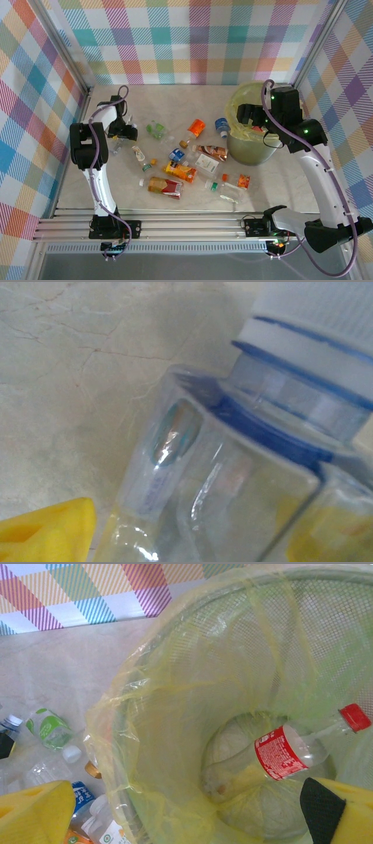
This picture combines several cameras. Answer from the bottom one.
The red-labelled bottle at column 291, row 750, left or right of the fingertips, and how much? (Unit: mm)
Measured left/right from the fingertips, the red-labelled bottle at column 291, row 750 sits 130 millimetres to the right.
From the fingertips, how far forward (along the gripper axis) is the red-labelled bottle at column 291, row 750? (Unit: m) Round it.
Along where the gripper points, the separation between its tips and the red-labelled bottle at column 291, row 750 is 0.16 metres.
